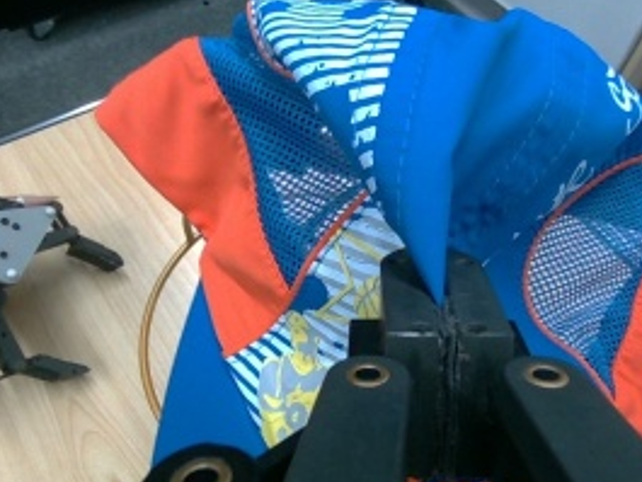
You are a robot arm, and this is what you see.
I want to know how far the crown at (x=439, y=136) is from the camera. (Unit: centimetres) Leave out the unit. 9.5
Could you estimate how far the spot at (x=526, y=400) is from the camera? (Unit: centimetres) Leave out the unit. 6.3
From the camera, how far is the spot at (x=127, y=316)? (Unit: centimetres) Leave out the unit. 45.8
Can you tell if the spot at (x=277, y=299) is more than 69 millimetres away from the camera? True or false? True.
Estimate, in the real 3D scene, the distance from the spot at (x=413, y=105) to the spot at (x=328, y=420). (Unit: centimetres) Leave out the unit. 6.1
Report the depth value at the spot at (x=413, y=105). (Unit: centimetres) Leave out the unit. 9.8
